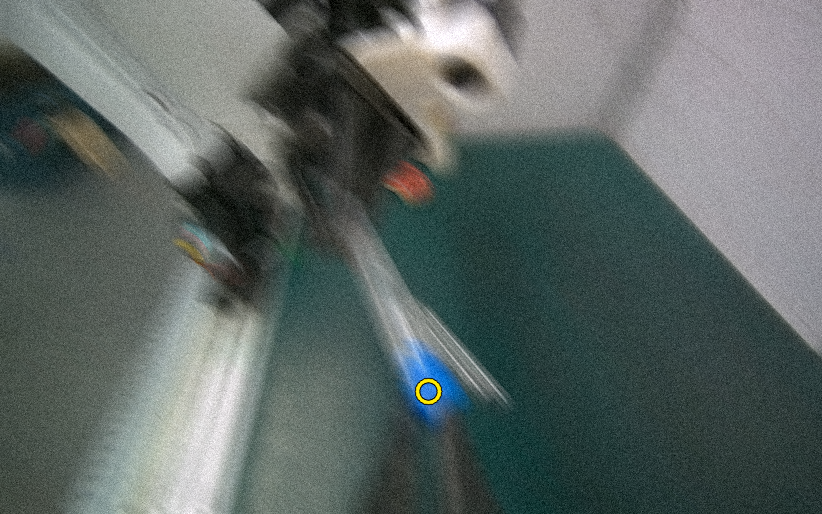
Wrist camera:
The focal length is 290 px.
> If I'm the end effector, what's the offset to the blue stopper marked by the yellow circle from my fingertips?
0.1 inches to the right; 0.4 inches up; 0.0 inches forward
